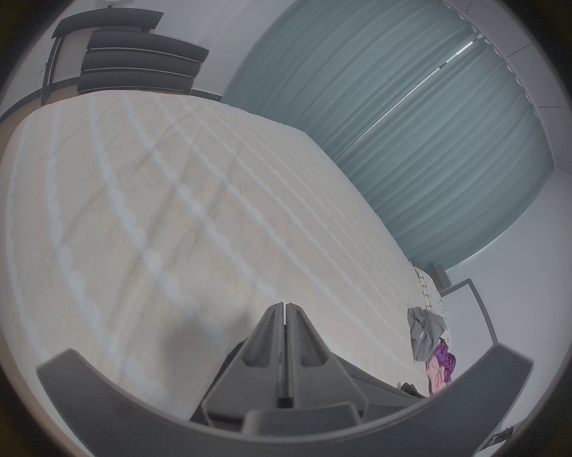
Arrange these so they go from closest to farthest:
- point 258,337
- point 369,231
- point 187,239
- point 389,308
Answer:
point 258,337, point 187,239, point 389,308, point 369,231

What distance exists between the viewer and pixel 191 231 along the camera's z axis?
160 mm

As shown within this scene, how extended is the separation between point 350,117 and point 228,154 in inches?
53.51

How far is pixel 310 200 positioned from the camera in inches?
15.47

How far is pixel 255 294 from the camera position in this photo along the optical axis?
0.171 m

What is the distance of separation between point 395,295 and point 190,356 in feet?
2.011

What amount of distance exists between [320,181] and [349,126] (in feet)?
3.444

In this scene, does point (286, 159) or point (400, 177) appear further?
point (400, 177)

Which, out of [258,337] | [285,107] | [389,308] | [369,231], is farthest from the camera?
[285,107]

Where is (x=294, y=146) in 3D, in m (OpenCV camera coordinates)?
(0.041, -0.354, 0.616)

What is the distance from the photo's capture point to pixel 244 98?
4.611ft

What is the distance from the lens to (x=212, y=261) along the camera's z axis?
0.159 meters

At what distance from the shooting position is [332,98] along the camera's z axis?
42.88 inches

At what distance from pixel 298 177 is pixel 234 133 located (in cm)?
21.6

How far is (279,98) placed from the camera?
4.166 feet

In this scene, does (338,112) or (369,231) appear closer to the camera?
(369,231)

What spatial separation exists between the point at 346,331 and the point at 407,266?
1.033 metres

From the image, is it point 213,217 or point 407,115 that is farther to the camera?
point 407,115

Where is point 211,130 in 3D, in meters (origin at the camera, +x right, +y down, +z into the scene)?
(-0.169, -0.225, 0.295)

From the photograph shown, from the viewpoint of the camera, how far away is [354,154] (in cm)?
123.1

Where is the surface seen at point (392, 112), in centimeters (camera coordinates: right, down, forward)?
(90.5, -98.1, 93.8)

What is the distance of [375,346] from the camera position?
24.5 centimetres

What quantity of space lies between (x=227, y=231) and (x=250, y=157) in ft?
0.710
